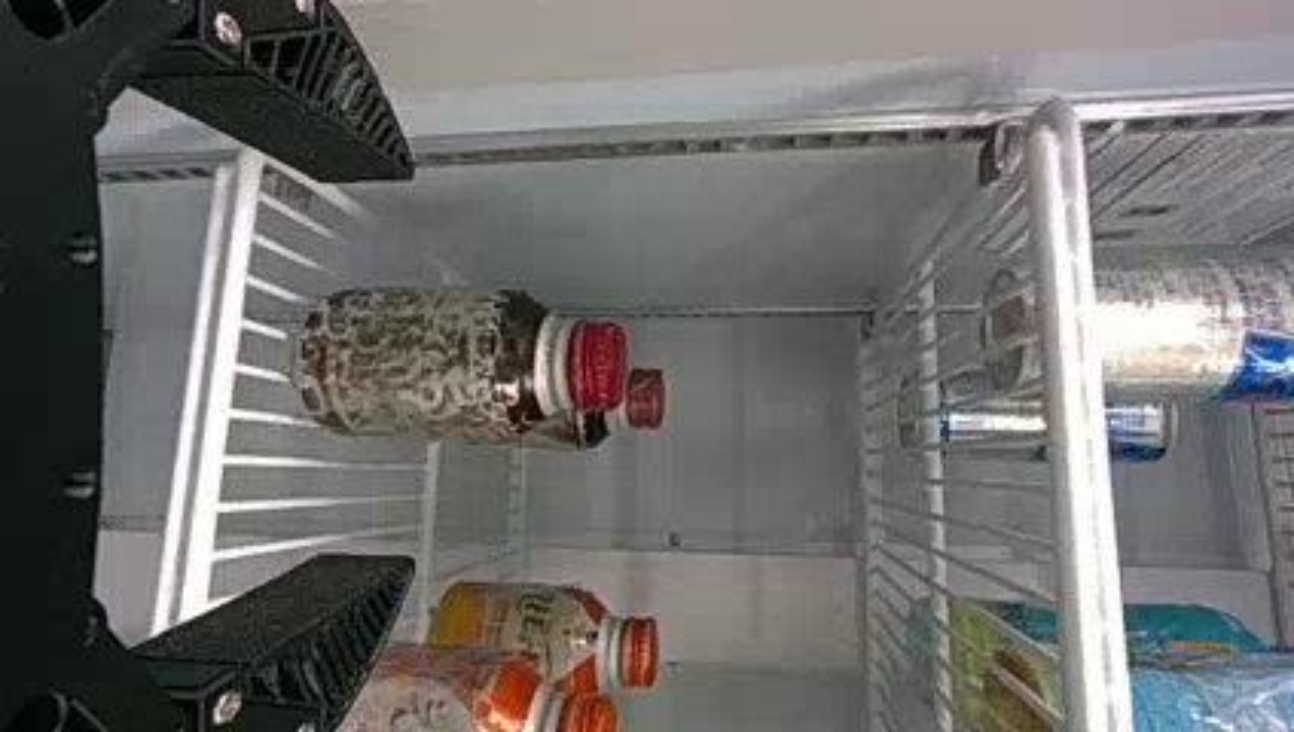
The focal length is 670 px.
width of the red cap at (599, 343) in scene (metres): 0.022
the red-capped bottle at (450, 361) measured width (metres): 0.061
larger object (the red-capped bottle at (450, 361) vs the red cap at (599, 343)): red-capped bottle
